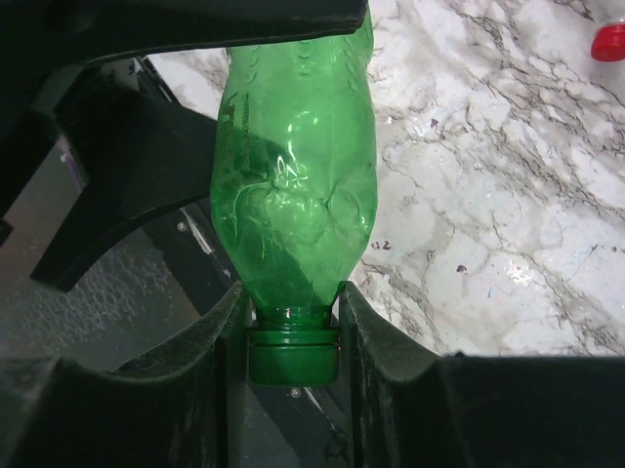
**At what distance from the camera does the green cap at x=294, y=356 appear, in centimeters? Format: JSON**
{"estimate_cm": 11.4}

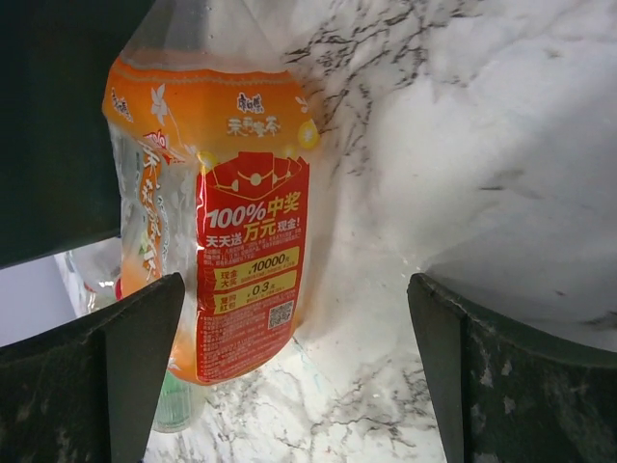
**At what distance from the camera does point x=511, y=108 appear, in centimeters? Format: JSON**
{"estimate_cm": 11.4}

